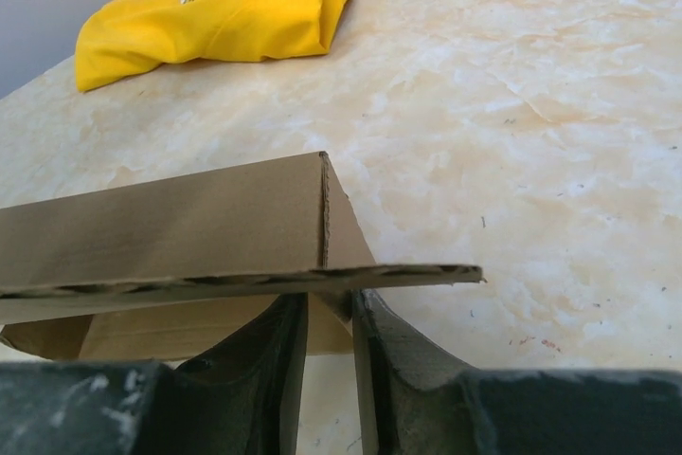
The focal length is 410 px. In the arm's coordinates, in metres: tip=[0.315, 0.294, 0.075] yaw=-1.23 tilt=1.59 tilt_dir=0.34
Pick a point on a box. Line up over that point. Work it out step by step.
Box: pixel (206, 241)
Where the gripper would land: (330, 286)
Offset right in the picture ≈ -0.036 m
Offset up in the picture ≈ 0.004 m
Picture right, in the arm's axes = (cos(yaw), sin(yaw)) = (cos(-1.23), sin(-1.23)) = (0.334, -0.942)
Picture up, in the arm's axes = (-sin(yaw), cos(yaw)) = (0.942, 0.334)
Move = offset right * picture right + offset up * picture up = -0.036 * (0.334, -0.942) + 0.004 * (0.942, 0.334) = (-0.008, 0.035) m
New position = tip + move = (0.315, 0.294) + (-0.008, 0.035) = (0.307, 0.329) m
Length of the move = sqrt((-0.008)^2 + 0.035^2) = 0.036 m
Lined up to begin with (within 0.02 m)? 0.036 >= 0.02, so no
